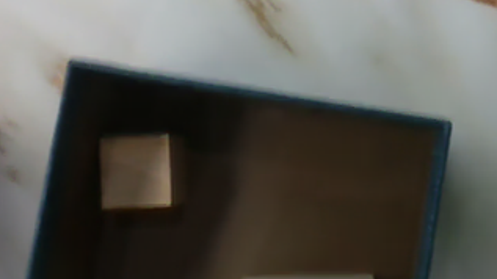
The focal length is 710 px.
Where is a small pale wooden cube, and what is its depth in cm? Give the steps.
Location: (141, 157)
Edges: (101, 172), (179, 172)
Apparent size = 179 − 101 = 78 px
Physical size ≈ 3.4 cm
Depth = focal length × physical size / apparent size = 710 × 3.4 / 78 = 30.9 cm
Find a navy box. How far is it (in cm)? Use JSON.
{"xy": [315, 173], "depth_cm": 32.9}
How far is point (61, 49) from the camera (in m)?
0.341
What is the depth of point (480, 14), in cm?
33.1
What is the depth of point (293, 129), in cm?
33.0
